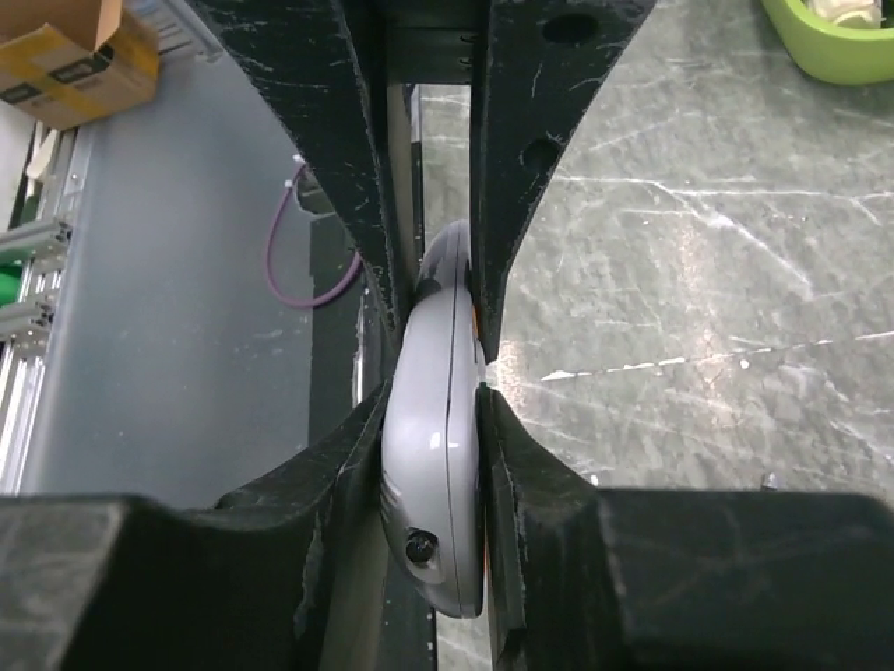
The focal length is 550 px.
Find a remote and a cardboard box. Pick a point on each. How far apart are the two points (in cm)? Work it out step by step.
Remote: pixel (436, 489), depth ~ 9.5 cm
Cardboard box: pixel (63, 56), depth ~ 66.9 cm
Offset across the image ~ 60.4 cm
Depth offset = 66.9 - 9.5 = 57.4 cm
Total distance = sqrt(offset across the image**2 + depth offset**2) = sqrt(60.4**2 + 57.4**2) = 83.3 cm
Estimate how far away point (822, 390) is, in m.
0.389
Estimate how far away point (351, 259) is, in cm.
55.6
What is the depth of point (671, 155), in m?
0.483
